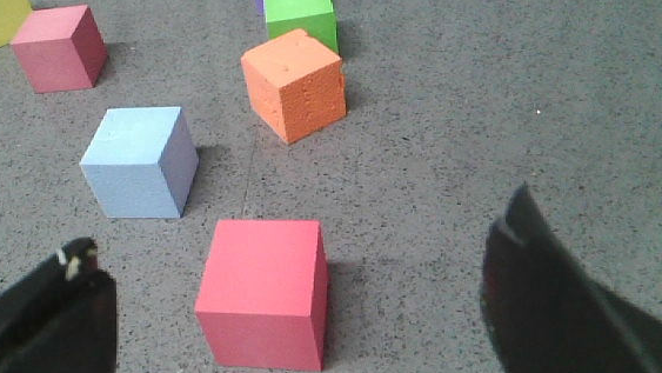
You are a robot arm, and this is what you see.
[request] What's the move from fingertips to the red cube at column 260, row 310, per gripper axis? A rough figure will do.
[reply] Left by 15 millimeters, down by 127 millimeters and forward by 147 millimeters
